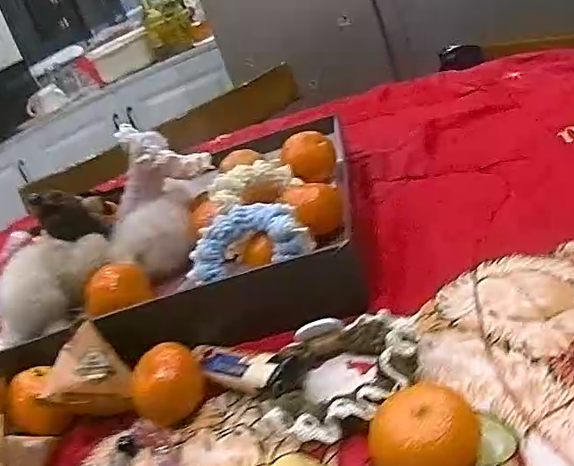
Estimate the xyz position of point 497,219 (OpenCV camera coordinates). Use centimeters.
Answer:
(11.9, -1.1, 29.7)

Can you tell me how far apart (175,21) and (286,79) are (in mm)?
1065

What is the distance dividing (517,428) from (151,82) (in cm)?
179.5

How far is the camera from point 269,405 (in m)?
0.222

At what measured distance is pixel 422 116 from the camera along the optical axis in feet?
1.580

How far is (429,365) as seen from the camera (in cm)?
21.8

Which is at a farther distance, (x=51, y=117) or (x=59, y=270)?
(x=51, y=117)

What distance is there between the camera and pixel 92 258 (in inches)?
12.88

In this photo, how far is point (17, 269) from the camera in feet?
1.028

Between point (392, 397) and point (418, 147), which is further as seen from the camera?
point (418, 147)

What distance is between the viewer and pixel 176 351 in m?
0.247

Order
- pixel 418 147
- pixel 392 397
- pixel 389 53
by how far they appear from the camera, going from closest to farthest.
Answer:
pixel 392 397, pixel 418 147, pixel 389 53

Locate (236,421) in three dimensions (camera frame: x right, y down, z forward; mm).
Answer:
(-23, 82, 232)

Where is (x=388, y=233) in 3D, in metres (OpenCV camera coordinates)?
(0.059, 0.000, 0.321)

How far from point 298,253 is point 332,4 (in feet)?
3.679

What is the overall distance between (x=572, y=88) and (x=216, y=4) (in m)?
1.022

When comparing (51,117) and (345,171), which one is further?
(51,117)

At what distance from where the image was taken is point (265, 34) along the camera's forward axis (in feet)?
4.228

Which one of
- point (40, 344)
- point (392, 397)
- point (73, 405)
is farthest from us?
point (40, 344)

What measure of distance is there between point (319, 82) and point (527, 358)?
1.211m

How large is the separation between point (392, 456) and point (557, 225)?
0.174m

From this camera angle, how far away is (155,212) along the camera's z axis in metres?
0.353

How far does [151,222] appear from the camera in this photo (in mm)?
350
